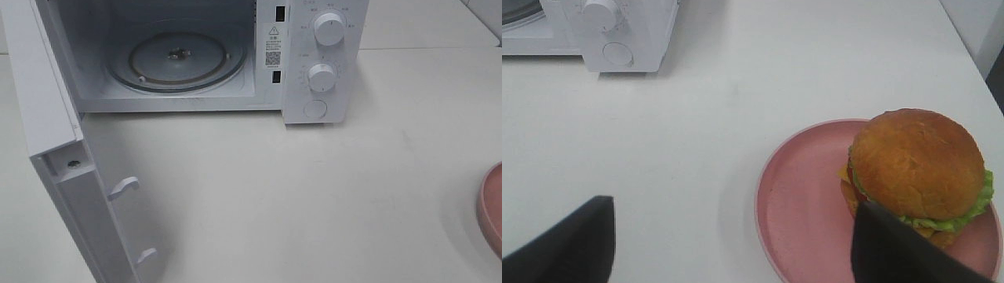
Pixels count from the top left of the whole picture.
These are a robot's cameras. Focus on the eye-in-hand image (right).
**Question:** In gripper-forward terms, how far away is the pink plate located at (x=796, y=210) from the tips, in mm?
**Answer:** Looks like 234mm.

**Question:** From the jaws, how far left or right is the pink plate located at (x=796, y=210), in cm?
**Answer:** Close to 6.0cm to the right.

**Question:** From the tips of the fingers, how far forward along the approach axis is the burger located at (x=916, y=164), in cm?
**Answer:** 17.0cm or so.

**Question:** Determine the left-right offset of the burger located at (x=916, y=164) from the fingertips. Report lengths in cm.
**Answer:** 13.4cm to the right, more or less.

